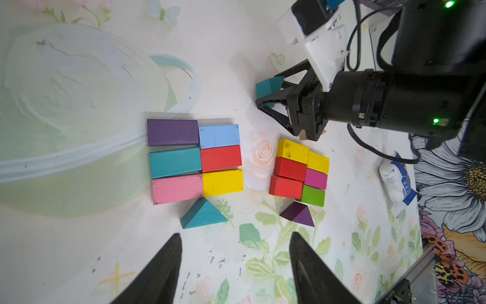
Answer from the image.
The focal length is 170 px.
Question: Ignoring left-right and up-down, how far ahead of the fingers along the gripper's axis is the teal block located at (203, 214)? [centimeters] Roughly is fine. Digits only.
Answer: 9

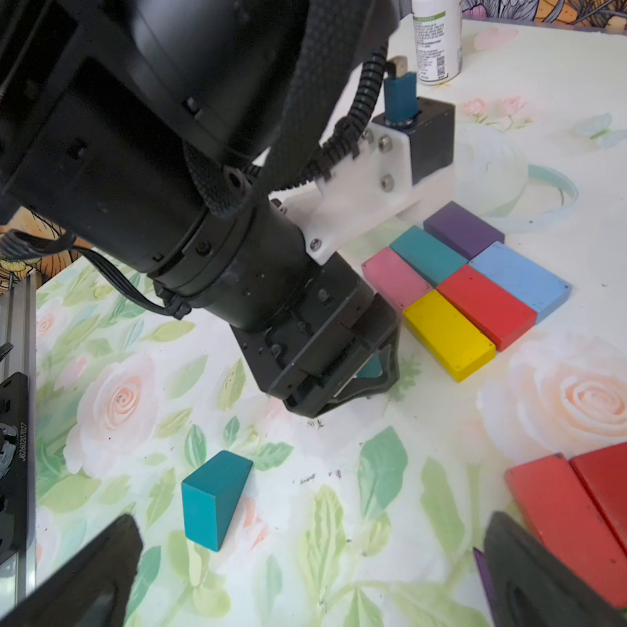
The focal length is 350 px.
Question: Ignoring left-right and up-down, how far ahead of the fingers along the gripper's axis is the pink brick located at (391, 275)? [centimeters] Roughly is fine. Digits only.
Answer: 21

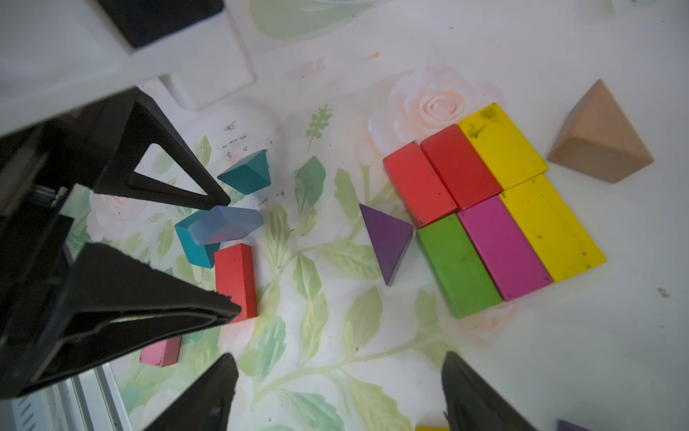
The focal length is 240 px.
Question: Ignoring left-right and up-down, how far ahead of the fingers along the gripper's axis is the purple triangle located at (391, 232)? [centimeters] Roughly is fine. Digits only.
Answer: 8

